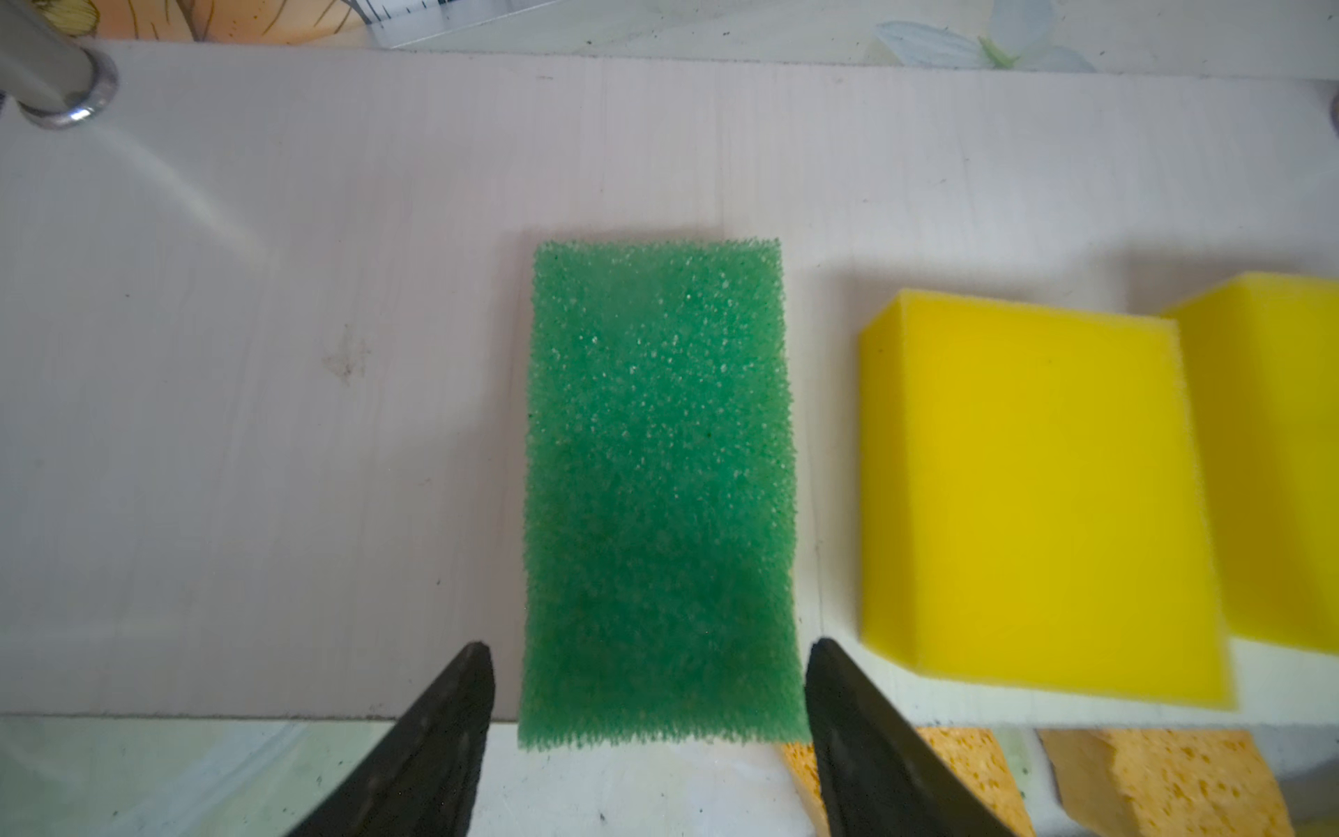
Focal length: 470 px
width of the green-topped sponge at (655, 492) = 6.5 cm
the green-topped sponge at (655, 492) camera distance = 11.4 cm
